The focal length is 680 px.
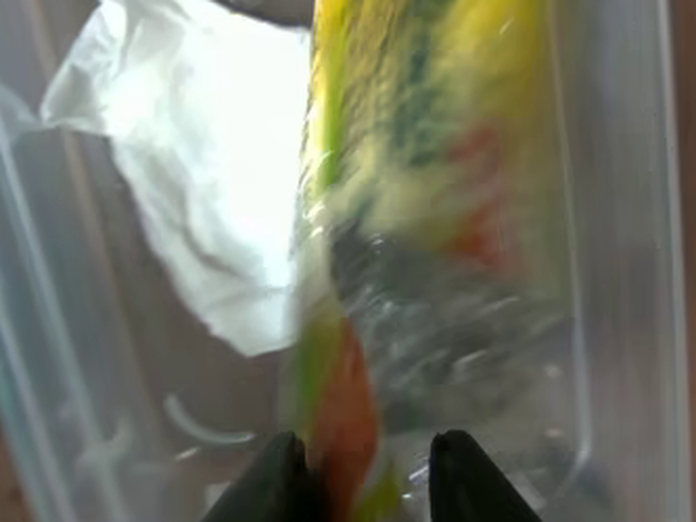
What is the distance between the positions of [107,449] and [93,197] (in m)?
0.082

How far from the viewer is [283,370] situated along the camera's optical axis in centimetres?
23.0

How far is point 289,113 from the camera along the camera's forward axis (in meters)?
0.191

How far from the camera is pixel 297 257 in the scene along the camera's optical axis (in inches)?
8.02

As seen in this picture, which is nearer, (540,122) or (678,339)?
(540,122)

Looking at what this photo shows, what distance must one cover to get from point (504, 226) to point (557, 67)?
5.8 centimetres

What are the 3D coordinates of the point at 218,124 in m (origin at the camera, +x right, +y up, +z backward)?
(-0.036, 0.038, -0.187)

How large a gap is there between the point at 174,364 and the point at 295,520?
5.81 inches

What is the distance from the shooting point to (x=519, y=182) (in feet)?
0.760

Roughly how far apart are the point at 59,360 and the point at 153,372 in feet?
0.092

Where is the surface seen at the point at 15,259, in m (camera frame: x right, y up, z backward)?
(-0.096, 0.001, -0.200)

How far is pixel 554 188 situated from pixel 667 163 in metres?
0.051

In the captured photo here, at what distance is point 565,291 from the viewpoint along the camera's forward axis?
0.250 m

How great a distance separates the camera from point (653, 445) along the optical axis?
28.2cm

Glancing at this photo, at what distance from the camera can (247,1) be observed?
195 millimetres

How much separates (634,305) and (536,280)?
1.92 inches

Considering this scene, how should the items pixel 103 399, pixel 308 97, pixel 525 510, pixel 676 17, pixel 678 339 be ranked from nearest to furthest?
1. pixel 525 510
2. pixel 308 97
3. pixel 103 399
4. pixel 676 17
5. pixel 678 339

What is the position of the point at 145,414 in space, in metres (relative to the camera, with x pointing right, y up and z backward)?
(-0.065, -0.049, -0.222)

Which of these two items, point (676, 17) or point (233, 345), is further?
point (676, 17)

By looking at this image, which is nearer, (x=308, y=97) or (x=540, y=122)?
(x=308, y=97)

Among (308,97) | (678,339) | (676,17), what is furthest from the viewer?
(678,339)

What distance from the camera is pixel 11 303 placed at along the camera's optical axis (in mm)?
202

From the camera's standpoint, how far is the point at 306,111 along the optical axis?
0.192m
